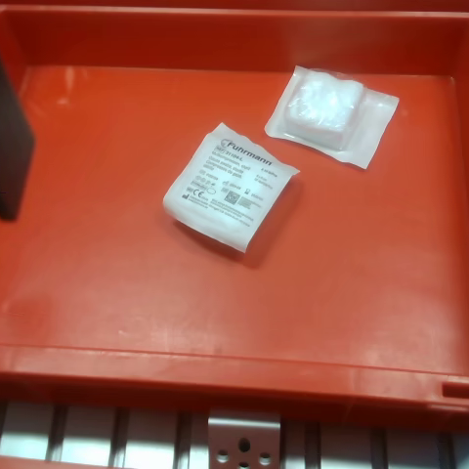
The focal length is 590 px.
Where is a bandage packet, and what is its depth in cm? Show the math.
Position in the image: (231, 185)
Edges: (188, 163), (267, 215)
Span in pixels = √((267 − 188)² + (215 − 163)²) = 95 px
Physical span ≈ 7.0 cm
Distance = focal length × physical span ÷ span in pixels = 590 × 7.0 ÷ 95 = 43.5 cm
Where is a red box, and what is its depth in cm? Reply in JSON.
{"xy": [225, 375], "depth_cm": 30.6}
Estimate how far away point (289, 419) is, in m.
0.363
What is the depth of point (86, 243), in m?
0.431
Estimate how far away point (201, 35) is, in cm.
47.0
